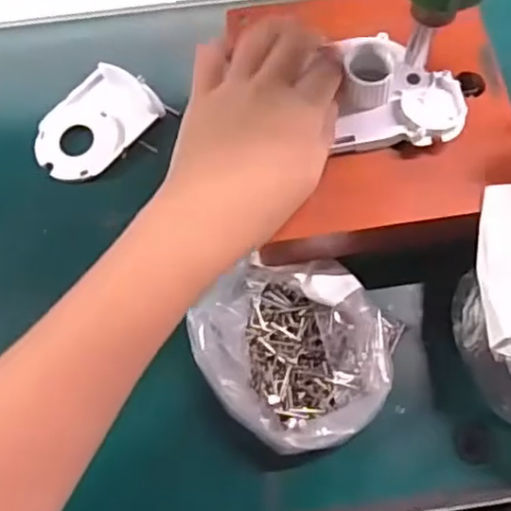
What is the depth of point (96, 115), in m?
0.433
